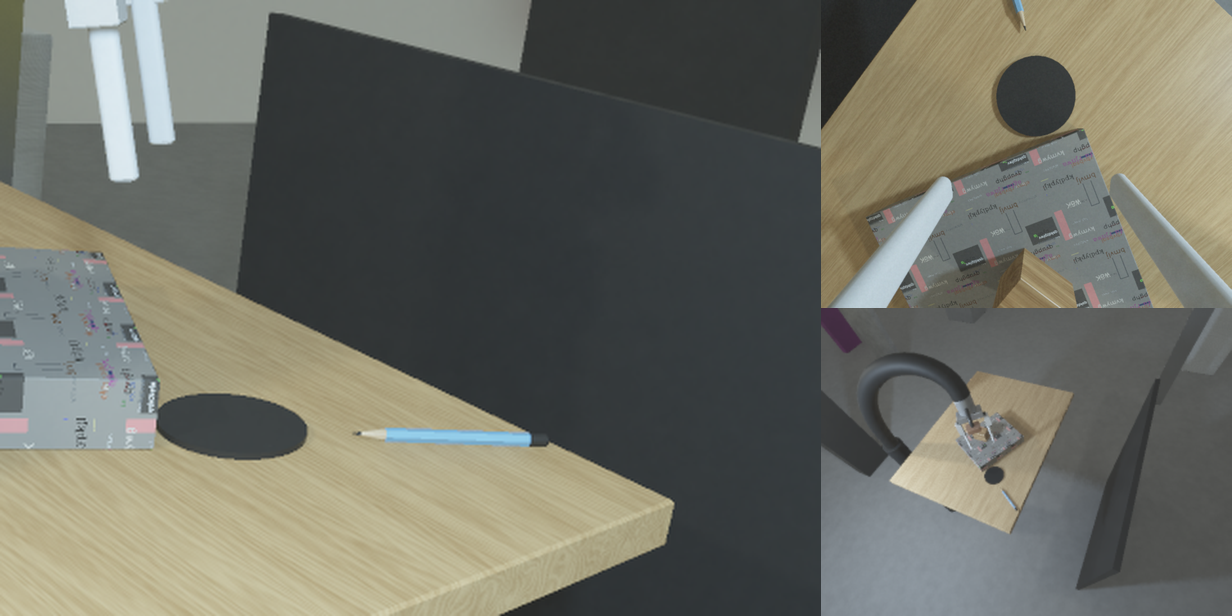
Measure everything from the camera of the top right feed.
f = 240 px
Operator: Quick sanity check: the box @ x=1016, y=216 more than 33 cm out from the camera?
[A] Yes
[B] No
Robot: B
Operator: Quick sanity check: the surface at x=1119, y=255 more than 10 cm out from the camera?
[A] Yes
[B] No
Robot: A
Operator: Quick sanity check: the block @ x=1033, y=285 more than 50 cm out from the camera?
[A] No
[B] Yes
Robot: A
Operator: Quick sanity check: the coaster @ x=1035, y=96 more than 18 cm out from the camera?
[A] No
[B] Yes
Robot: B
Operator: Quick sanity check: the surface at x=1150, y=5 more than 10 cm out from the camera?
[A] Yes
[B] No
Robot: A
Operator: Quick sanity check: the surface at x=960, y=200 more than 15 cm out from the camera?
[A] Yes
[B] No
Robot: A
